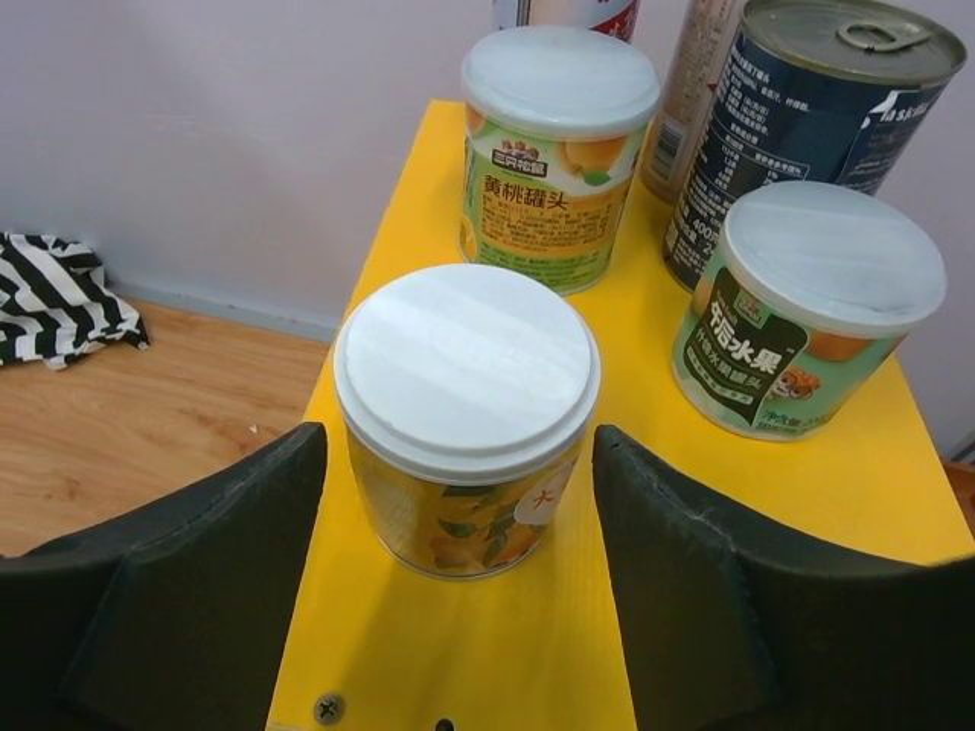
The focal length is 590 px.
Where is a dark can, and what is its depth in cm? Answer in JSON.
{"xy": [827, 87], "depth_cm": 18.7}
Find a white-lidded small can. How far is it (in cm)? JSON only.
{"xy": [465, 372], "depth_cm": 13.8}
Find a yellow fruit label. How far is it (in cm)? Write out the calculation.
Pixel: (543, 198)
Opposite edges: (465, 191), (620, 213)
Size in pixels = √((620 − 465)² + (213 − 191)²) = 157 px
Actual size ≈ 6.5 cm
Distance from the camera = focal length × actual size ÷ size in pixels = 590 × 6.5 ÷ 157 = 24.4 cm
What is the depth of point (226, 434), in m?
0.613
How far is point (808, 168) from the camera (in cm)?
20.6
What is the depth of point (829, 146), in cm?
19.9
